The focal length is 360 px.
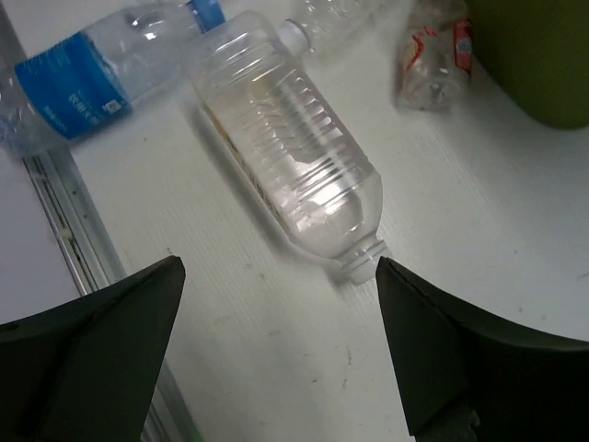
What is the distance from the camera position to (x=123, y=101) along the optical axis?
0.32m

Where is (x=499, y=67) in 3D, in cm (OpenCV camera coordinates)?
(19.6, -15.2, 34.2)

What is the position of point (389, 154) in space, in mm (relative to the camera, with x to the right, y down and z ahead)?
(91, -69, 343)

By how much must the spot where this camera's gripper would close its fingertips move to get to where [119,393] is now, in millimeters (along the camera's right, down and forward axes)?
(-42, 29, -52)

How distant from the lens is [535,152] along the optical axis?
346 millimetres

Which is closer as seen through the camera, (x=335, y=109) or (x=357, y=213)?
(x=357, y=213)

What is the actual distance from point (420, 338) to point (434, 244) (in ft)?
0.81

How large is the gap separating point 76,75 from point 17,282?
185 millimetres

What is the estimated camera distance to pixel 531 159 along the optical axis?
0.34 meters

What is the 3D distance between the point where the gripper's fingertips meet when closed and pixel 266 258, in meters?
0.18

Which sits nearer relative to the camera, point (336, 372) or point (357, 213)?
point (357, 213)

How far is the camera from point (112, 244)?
32.5 centimetres

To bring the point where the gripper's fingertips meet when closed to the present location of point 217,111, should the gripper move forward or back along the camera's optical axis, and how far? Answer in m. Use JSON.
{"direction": "forward", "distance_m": 0.124}

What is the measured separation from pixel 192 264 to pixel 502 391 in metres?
0.29

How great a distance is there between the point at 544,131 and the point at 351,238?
24.4 centimetres

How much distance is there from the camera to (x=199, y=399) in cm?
30.4

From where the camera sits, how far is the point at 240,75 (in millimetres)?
276

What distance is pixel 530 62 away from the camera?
0.31 m

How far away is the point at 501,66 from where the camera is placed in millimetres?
339

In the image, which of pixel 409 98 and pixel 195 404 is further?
pixel 409 98

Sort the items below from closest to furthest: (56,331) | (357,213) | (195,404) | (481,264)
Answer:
(56,331)
(357,213)
(195,404)
(481,264)

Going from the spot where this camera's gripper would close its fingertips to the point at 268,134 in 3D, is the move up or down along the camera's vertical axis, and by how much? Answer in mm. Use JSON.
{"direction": "up", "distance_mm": 84}

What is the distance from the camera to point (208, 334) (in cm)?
31.3

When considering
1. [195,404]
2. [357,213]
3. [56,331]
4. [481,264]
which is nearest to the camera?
[56,331]

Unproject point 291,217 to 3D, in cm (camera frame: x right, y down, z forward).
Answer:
(-0.3, -0.6, 26.0)

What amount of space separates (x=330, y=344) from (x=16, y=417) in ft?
0.89

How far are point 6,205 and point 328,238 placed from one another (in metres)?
0.29
